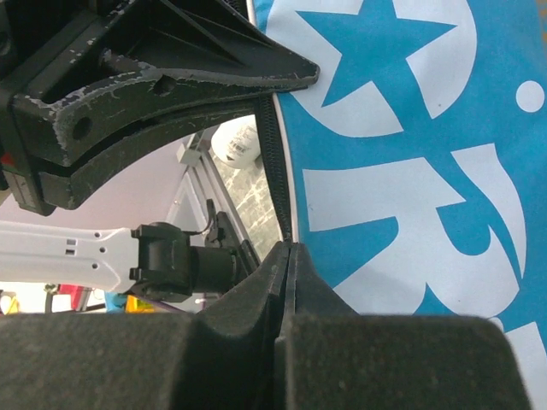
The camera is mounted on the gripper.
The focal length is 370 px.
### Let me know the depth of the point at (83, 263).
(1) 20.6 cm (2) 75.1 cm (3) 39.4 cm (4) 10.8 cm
(3)

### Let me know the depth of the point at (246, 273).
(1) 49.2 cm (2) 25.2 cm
(1)

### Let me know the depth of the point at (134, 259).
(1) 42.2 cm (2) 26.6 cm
(1)

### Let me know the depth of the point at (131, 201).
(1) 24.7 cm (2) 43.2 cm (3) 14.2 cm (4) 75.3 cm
(4)

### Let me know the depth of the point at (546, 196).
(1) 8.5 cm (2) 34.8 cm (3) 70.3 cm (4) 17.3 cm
(4)

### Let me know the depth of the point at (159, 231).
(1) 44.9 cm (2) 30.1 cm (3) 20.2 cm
(1)

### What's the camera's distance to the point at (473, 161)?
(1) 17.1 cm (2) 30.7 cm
(1)

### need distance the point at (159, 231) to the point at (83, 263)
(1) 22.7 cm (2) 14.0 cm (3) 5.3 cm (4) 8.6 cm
(4)

